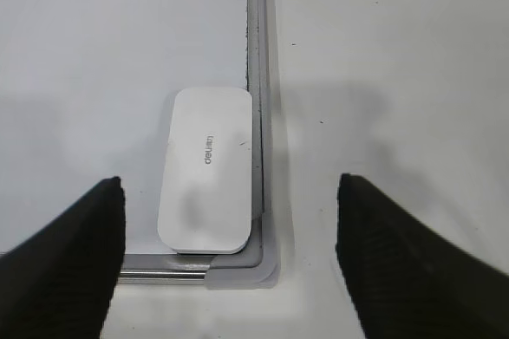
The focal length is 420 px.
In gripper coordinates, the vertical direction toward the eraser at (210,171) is down.
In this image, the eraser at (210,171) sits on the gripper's left.
